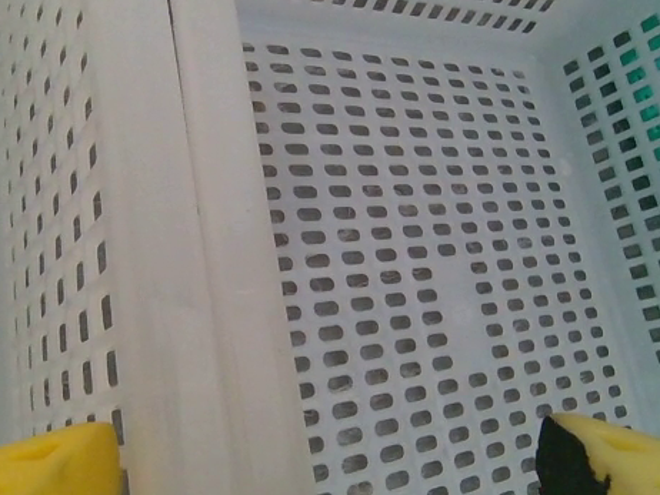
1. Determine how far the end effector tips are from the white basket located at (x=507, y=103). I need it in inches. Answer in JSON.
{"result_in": 9.7}
